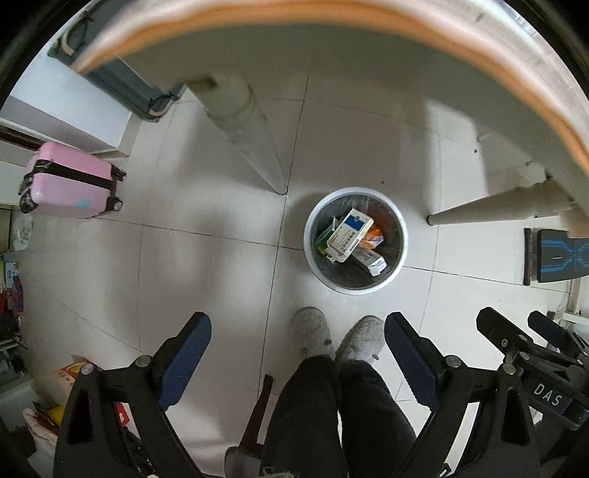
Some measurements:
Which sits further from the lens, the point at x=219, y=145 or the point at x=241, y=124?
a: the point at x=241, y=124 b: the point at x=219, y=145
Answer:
b
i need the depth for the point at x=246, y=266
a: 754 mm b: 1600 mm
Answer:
a
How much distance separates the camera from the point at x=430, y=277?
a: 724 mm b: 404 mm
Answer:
a
